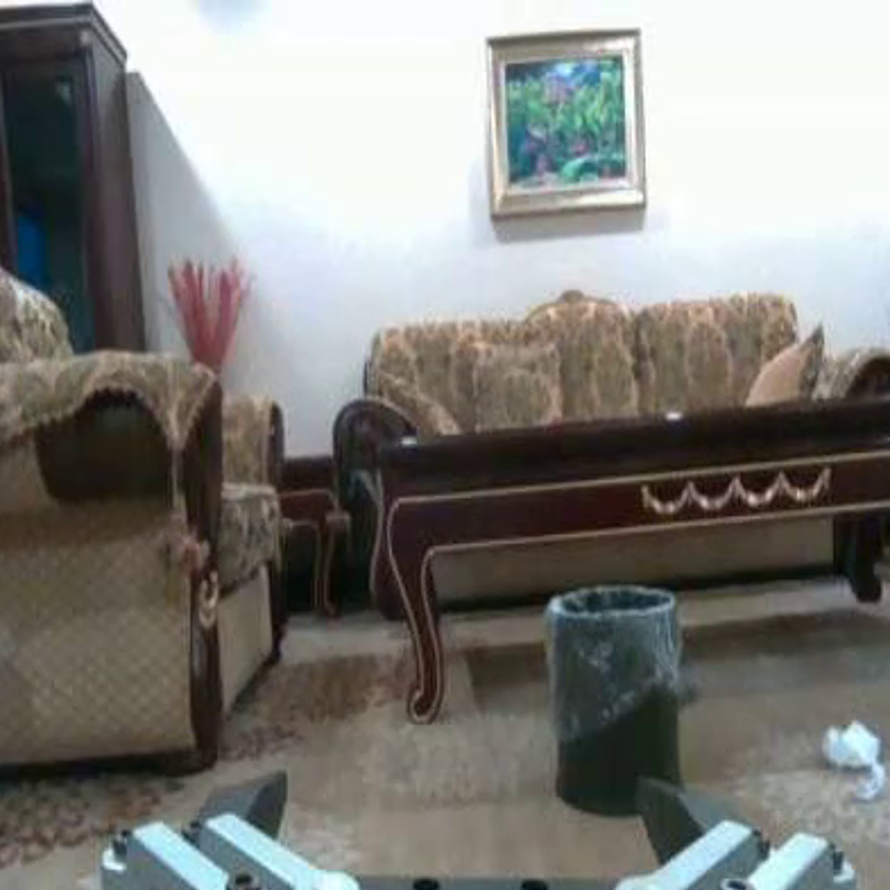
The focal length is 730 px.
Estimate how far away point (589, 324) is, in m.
3.42
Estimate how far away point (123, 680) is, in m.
1.51
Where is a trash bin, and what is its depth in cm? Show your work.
Pixel: (614, 644)
Endpoints: (551, 700), (678, 700)
Span in the image = 678 − 551 = 127 px
Physical span ≈ 20.9 cm
Depth = focal length × physical span ÷ span in the image = 730 × 20.9 ÷ 127 = 120.1 cm
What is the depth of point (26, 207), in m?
3.32
